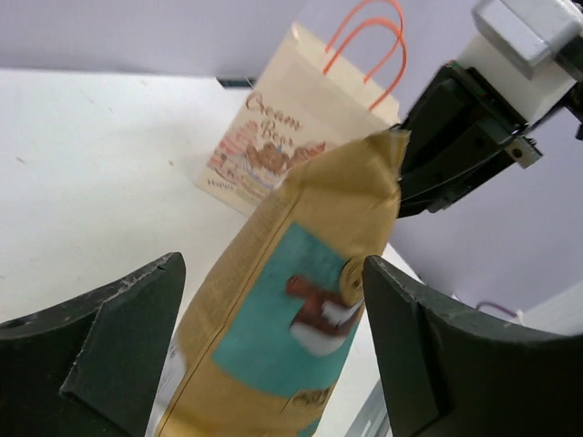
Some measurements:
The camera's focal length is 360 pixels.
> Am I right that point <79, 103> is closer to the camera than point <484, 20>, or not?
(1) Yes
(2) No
2
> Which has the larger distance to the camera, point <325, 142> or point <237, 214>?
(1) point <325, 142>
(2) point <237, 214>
2
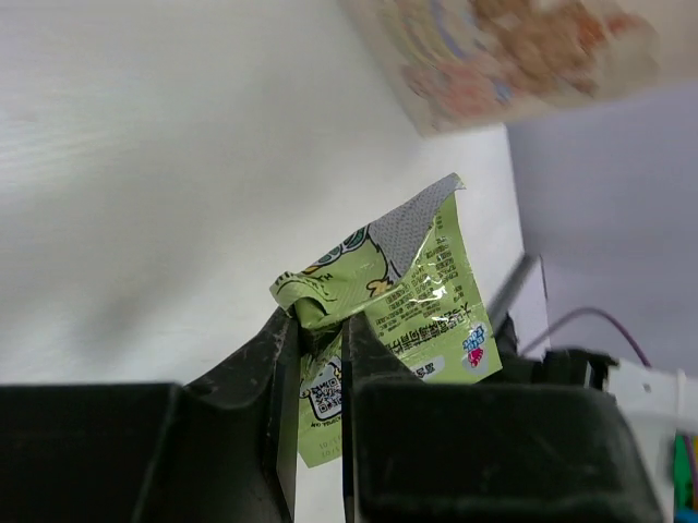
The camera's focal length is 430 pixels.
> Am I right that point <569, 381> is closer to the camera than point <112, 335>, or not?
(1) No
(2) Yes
1
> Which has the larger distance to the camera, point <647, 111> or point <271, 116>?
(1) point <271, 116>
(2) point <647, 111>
2
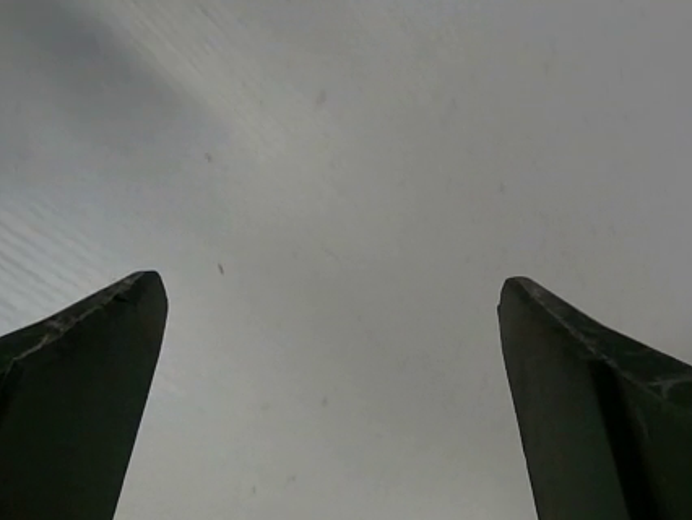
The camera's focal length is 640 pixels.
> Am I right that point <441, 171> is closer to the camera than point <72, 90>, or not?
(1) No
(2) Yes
1
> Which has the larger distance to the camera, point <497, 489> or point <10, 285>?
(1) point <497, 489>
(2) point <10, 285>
1
